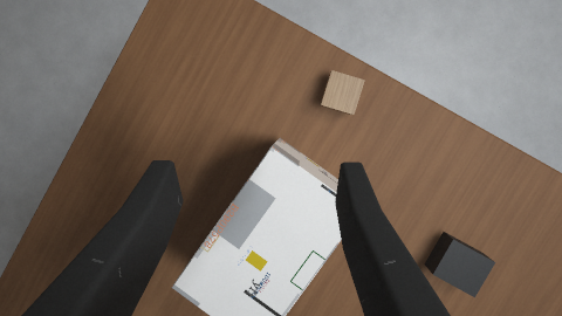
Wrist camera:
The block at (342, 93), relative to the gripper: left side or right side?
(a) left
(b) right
(b) right
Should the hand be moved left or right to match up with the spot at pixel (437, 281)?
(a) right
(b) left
(a) right
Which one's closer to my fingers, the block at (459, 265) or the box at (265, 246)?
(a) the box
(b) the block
(a) the box
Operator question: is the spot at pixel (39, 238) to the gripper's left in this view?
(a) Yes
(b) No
(a) Yes
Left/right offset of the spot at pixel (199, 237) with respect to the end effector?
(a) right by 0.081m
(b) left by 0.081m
(b) left by 0.081m
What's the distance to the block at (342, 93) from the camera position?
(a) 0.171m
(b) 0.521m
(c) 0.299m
(c) 0.299m
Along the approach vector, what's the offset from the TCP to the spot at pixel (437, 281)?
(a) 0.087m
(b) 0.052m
(a) 0.087m
